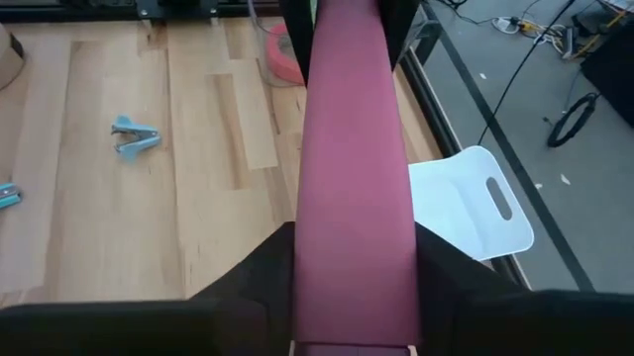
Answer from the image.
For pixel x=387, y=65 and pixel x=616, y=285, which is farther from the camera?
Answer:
pixel x=616, y=285
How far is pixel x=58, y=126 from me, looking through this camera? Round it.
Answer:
42 centimeters
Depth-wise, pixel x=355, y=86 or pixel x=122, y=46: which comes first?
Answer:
pixel x=355, y=86
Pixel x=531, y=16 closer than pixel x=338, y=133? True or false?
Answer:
false
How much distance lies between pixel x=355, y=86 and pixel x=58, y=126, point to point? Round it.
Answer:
47 centimeters
